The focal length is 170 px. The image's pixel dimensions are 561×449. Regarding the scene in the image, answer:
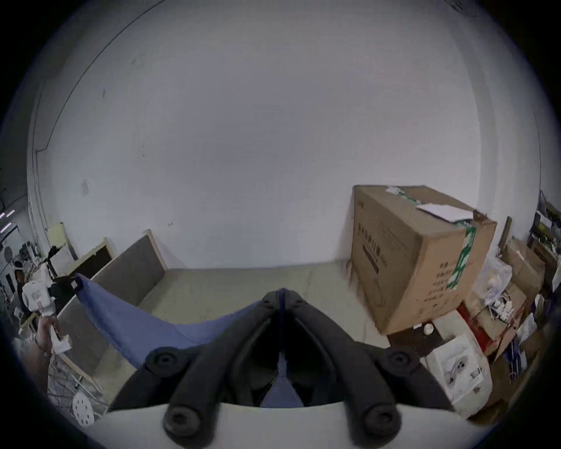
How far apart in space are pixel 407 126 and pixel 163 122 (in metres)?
1.486

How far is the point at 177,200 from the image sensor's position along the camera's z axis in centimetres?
93.6

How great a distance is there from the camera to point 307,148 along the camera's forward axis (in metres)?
0.802

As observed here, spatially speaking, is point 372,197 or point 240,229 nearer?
point 372,197

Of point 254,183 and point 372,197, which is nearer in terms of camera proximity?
point 372,197

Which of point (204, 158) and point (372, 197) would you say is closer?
point (372, 197)

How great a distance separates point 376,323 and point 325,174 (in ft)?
2.583

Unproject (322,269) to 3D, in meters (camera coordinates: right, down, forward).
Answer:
(0.275, 0.293, 1.030)

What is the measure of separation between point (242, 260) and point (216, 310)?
386mm

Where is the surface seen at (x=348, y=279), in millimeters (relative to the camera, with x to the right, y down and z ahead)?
(408, 327, 905)

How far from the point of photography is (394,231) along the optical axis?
0.467 m

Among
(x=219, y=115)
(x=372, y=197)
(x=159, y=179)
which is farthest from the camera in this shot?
(x=159, y=179)

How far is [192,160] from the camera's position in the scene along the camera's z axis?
835 millimetres

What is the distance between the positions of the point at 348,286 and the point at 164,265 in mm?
1410

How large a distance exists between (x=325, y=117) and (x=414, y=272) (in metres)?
0.795

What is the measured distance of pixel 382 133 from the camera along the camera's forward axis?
728mm

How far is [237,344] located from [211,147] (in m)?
0.960

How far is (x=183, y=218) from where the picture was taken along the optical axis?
38.81 inches

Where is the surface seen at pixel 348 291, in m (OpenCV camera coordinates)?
(0.377, 0.370, 0.824)

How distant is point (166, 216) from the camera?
98.3cm

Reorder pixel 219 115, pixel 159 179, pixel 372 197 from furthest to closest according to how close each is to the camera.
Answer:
1. pixel 159 179
2. pixel 219 115
3. pixel 372 197

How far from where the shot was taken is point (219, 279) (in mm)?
1065

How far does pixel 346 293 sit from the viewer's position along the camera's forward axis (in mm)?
815
